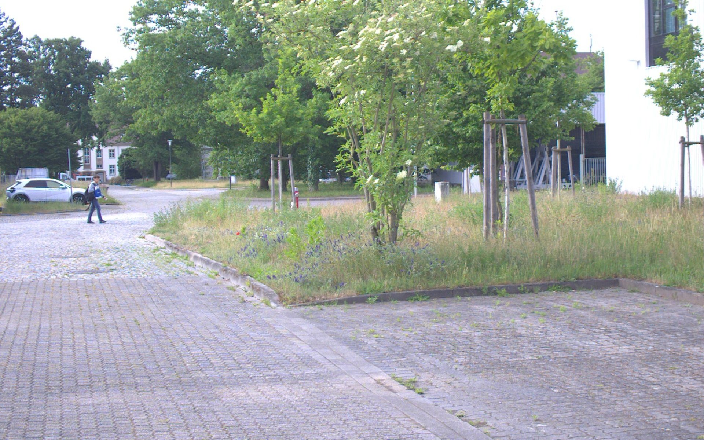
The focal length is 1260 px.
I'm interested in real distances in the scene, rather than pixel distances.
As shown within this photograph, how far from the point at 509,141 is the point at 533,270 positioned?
8.76 ft

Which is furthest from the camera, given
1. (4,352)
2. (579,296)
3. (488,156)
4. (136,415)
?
(488,156)

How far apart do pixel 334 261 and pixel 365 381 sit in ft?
19.0

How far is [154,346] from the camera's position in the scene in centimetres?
1199

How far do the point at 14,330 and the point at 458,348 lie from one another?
16.2ft

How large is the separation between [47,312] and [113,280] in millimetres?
3825

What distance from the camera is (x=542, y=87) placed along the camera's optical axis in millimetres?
21458

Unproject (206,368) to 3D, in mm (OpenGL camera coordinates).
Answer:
(-1215, -1289, -10680)

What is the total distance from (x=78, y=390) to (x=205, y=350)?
217 centimetres

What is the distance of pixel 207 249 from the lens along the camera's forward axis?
25.1 meters

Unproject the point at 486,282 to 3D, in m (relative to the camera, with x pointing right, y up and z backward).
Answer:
(1.67, -0.81, -15.33)

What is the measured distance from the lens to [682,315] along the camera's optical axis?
43.0 ft

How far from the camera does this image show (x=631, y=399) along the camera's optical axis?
886 centimetres

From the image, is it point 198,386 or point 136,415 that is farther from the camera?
point 198,386

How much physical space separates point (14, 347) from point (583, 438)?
616 centimetres

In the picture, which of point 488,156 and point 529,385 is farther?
point 488,156

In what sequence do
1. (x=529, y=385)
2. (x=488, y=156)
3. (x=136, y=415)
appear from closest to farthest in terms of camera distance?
(x=136, y=415) < (x=529, y=385) < (x=488, y=156)

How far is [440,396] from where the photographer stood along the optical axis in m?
9.44

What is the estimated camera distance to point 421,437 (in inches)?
314

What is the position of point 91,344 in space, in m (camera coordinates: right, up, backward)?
(-2.48, -1.23, -12.06)

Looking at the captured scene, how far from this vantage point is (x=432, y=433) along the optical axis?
26.3ft

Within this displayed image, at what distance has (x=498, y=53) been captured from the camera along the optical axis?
16.2m

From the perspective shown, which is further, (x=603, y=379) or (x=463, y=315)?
(x=463, y=315)
